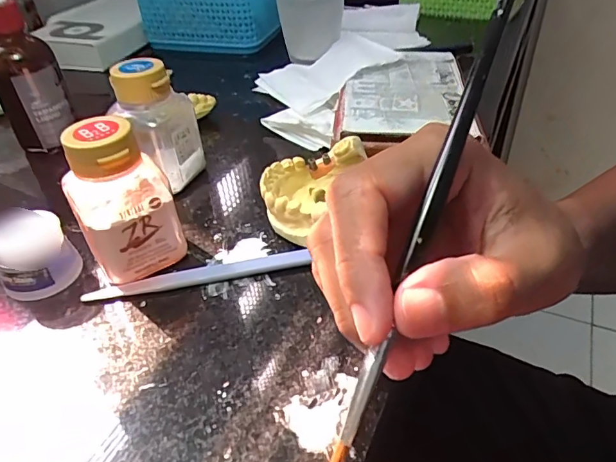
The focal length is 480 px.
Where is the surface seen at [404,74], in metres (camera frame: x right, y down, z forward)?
(0.074, -0.120, 0.365)

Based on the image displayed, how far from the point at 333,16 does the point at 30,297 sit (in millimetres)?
331

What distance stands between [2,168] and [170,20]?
0.213 m

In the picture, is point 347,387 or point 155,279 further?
point 155,279

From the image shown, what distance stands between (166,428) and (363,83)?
271 millimetres

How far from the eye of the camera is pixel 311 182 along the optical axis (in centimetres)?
27.0

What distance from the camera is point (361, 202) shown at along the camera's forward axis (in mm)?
137

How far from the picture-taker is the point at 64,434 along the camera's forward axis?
17.5 cm

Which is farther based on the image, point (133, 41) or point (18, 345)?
point (133, 41)

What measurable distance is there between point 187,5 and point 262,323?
14.84 inches

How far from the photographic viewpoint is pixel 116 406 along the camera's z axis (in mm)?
183

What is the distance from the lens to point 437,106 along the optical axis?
32.3 cm

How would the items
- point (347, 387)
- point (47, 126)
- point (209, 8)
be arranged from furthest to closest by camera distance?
point (209, 8) > point (47, 126) > point (347, 387)

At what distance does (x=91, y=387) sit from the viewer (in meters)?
0.189

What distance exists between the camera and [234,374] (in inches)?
7.54

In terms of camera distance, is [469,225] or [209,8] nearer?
[469,225]

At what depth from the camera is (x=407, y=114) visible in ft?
1.034

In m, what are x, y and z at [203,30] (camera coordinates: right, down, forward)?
(-0.103, -0.199, 0.479)

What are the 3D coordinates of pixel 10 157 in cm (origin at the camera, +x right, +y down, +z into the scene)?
(-25.8, -6.3, 41.9)

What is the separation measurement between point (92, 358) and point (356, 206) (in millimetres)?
135

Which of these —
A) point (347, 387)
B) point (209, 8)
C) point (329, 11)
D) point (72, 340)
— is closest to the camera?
point (347, 387)

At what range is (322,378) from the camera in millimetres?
187
